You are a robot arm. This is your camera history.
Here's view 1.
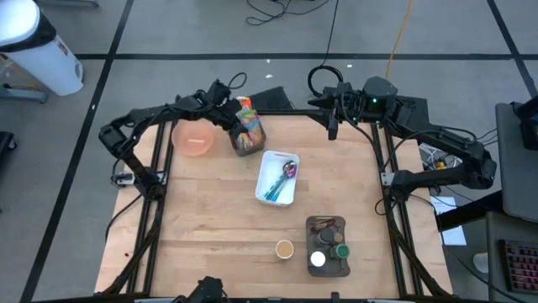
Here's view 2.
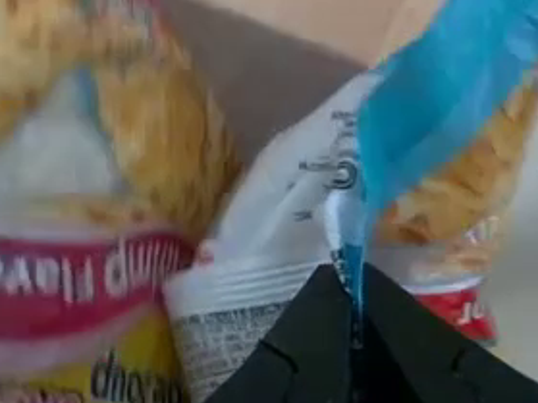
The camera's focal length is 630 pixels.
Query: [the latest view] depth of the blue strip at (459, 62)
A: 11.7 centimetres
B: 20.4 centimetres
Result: A: 11.7 centimetres
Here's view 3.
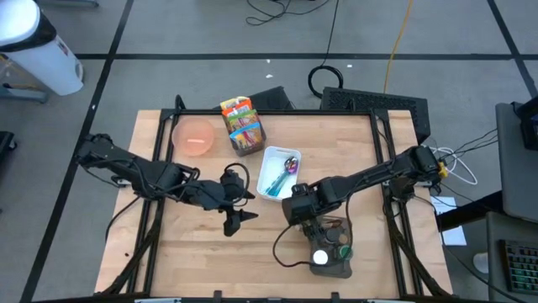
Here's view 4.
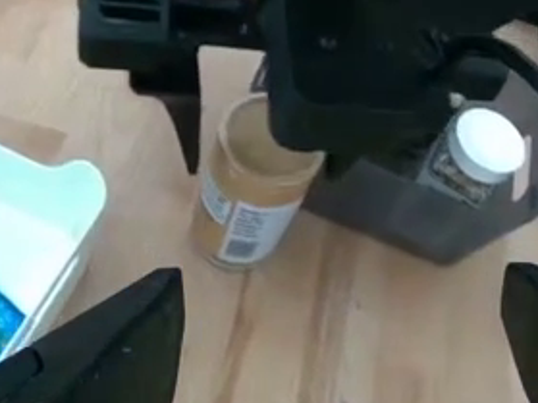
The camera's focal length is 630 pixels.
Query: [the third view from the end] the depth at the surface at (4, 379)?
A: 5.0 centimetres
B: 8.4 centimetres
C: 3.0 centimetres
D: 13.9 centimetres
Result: B: 8.4 centimetres
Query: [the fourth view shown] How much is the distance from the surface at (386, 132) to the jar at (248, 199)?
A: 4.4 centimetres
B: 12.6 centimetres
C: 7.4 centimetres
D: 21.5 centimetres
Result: B: 12.6 centimetres
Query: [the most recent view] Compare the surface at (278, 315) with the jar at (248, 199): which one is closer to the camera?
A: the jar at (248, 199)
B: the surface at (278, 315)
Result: A: the jar at (248, 199)
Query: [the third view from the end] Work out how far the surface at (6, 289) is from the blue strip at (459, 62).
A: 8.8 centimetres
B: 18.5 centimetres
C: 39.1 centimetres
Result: A: 8.8 centimetres
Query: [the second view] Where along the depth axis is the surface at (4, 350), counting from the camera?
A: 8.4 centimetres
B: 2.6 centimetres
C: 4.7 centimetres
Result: A: 8.4 centimetres
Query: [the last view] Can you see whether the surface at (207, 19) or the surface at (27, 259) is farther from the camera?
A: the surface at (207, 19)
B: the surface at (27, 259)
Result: B: the surface at (27, 259)
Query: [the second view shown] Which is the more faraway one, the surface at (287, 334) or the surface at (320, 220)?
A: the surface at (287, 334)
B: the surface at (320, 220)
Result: B: the surface at (320, 220)
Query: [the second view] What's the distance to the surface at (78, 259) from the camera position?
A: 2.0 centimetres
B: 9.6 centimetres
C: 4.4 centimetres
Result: B: 9.6 centimetres
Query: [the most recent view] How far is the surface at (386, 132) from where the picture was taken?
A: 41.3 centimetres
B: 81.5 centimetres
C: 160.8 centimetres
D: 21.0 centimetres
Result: D: 21.0 centimetres
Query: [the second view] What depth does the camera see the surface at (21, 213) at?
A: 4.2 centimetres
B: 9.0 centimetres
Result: B: 9.0 centimetres
